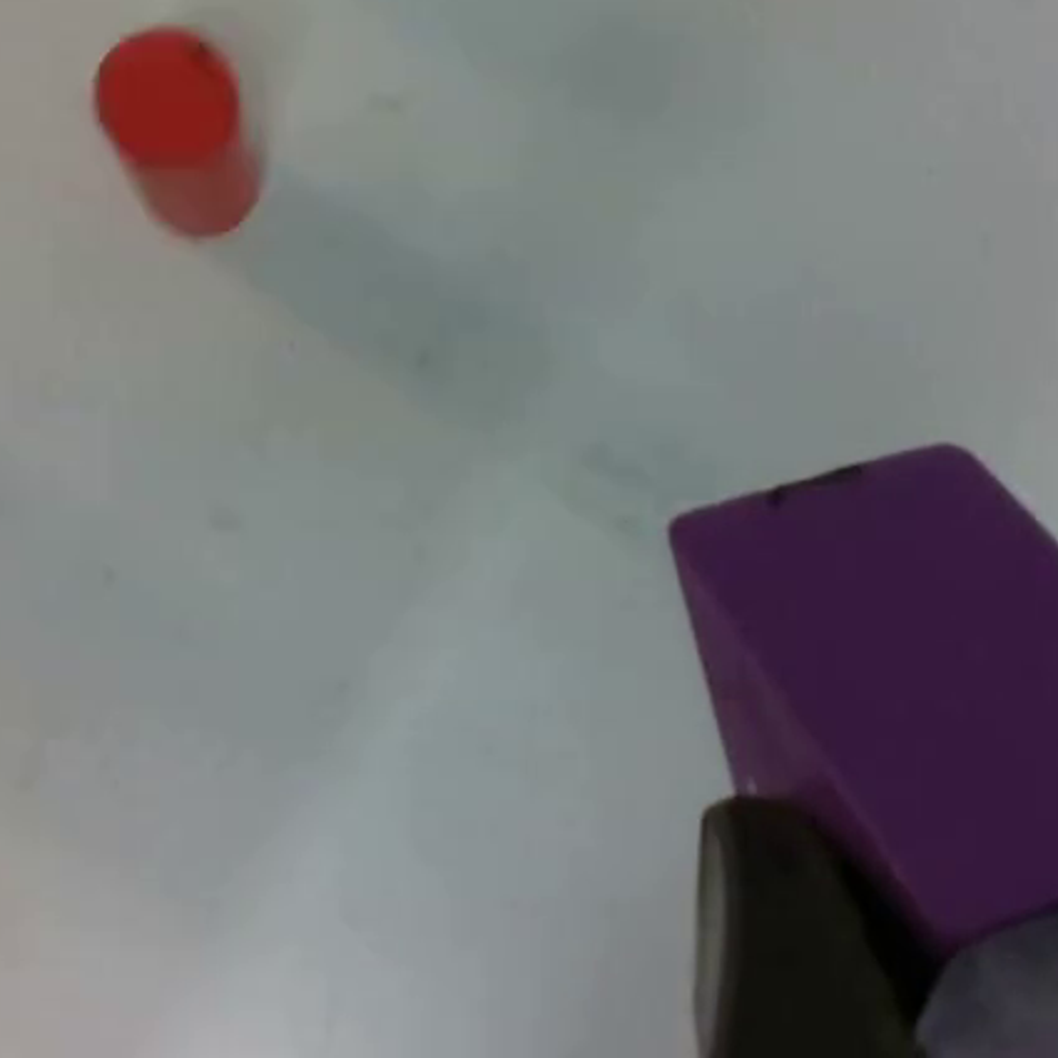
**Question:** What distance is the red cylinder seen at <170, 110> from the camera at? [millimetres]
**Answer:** About 310 mm from the camera.

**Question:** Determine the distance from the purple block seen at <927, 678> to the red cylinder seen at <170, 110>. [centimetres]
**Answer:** Close to 23.5 cm.

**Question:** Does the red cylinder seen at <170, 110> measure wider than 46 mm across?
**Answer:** no

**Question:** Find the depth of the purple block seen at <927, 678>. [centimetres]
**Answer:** I'd say 11.5 cm.

